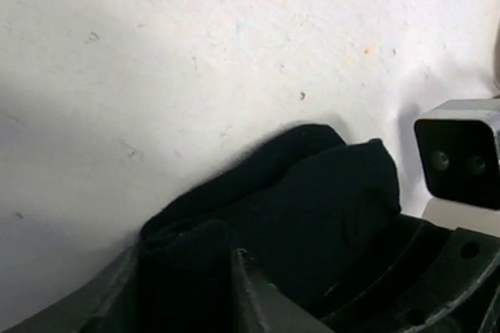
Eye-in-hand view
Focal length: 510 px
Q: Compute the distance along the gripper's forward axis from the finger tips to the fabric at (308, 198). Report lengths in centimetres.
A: 3.2 centimetres
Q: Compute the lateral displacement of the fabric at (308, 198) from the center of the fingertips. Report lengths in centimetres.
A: 4.2 centimetres right
